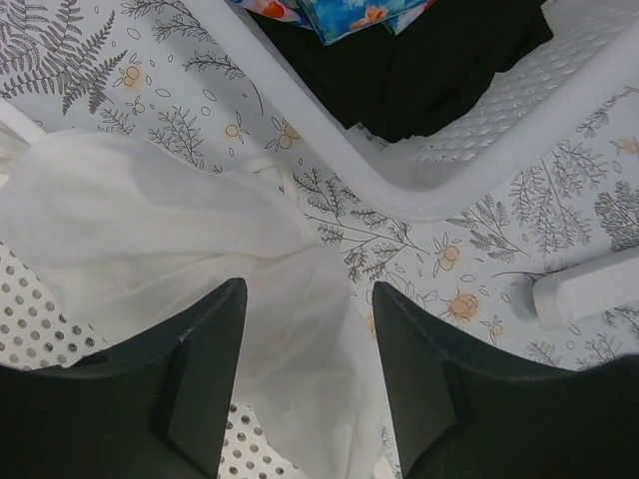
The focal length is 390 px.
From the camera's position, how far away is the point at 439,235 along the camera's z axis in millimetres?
274

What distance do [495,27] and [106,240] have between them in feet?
0.780

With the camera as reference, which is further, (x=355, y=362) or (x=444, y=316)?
(x=444, y=316)

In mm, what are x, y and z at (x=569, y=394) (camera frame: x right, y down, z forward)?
(28, 16, 41)

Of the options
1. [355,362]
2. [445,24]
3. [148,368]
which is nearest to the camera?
[148,368]

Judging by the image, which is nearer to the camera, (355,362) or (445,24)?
(355,362)

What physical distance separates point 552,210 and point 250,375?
23.8 centimetres

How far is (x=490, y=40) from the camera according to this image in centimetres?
22.1

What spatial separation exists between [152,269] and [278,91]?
0.099m

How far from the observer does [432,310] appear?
275mm

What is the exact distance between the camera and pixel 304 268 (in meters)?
0.177

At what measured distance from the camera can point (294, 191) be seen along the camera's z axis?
0.270 m

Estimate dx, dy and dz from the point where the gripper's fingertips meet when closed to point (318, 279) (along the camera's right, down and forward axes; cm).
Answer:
(0.4, -0.2, 2.4)

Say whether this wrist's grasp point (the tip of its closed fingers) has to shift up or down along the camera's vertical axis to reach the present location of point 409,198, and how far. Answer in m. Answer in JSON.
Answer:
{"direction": "up", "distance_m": 0.037}

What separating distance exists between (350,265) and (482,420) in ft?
0.715

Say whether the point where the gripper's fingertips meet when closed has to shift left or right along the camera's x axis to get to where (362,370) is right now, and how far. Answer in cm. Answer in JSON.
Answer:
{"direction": "right", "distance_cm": 2.3}

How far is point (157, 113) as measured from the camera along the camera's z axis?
268 mm

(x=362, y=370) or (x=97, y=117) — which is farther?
(x=97, y=117)

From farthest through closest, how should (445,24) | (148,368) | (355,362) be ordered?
(445,24) → (355,362) → (148,368)

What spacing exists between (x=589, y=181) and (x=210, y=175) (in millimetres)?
262

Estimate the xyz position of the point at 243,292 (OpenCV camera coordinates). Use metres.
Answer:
(-0.026, 0.019, 0.147)

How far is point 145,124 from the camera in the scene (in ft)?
0.879

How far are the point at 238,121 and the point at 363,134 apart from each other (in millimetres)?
87

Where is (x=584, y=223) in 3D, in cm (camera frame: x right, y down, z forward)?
(19.5, -1.4, 27.7)

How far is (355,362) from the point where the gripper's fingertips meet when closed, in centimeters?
4.0

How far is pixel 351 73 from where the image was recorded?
0.239 meters

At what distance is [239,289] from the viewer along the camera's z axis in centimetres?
13.8
